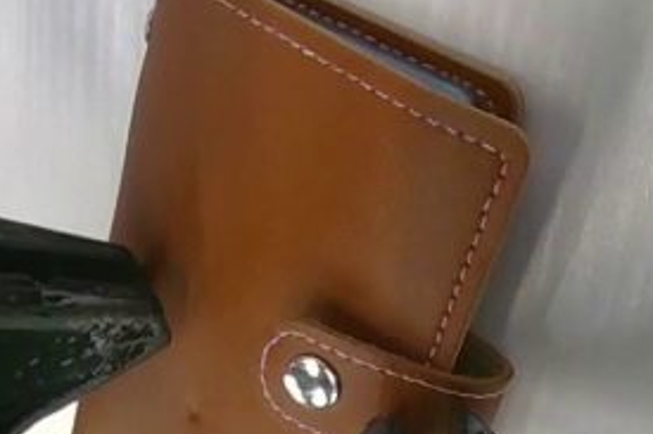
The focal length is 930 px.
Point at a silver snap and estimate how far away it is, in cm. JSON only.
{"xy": [312, 380], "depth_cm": 15.5}
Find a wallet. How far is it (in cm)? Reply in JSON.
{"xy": [321, 181], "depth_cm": 15.0}
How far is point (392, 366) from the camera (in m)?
0.148
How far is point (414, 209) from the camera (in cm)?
14.3
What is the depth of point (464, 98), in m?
0.145
